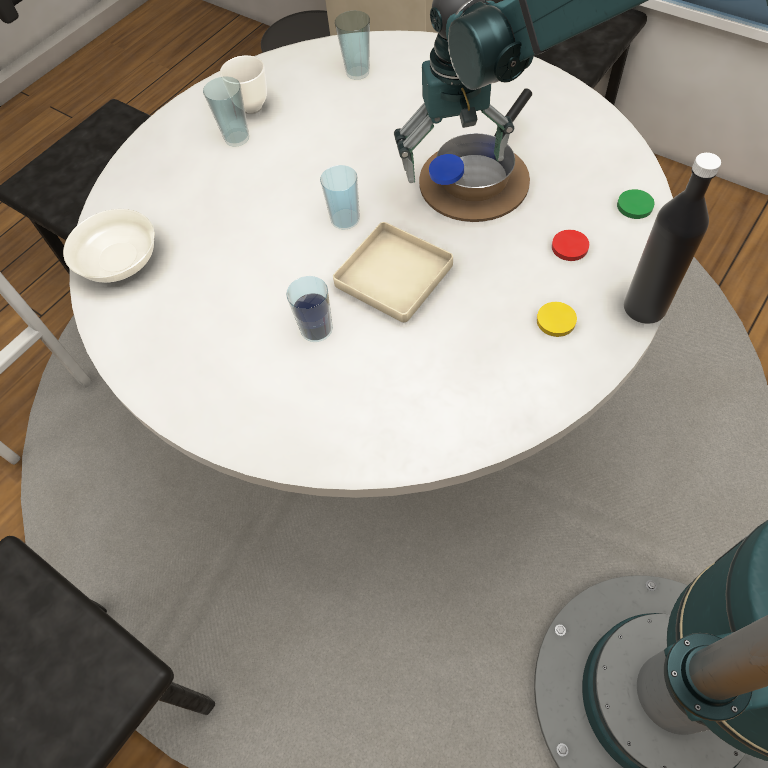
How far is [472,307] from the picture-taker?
1.266m

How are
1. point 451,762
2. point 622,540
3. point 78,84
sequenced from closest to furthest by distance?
1. point 451,762
2. point 622,540
3. point 78,84

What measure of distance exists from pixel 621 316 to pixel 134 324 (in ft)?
2.976

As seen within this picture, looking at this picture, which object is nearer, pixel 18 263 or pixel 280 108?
pixel 280 108

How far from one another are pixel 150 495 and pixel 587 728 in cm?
126.1

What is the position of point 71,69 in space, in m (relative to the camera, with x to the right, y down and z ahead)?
(-1.373, -1.381, 2.995)

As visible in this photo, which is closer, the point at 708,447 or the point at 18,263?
the point at 708,447

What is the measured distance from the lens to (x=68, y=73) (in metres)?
2.982

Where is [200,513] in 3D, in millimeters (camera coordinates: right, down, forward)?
(-504, 356, 1873)

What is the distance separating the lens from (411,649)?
1.658 metres

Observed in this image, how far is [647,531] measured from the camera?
1.767 meters

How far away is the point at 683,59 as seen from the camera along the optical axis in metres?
2.181

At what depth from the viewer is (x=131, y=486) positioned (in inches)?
75.89

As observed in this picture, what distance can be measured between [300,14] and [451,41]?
73.98 inches

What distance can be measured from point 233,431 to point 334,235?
1.526 feet

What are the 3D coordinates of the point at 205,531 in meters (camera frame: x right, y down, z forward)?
(-0.483, 0.399, 1.845)

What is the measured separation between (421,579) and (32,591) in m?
0.889

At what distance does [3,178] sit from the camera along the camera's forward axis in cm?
266.1

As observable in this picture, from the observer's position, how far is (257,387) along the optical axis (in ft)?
3.964

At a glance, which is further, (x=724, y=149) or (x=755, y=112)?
(x=724, y=149)

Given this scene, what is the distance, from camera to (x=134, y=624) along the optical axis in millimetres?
1732

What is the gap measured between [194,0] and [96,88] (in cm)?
70.3

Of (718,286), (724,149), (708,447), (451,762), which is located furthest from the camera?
(724,149)
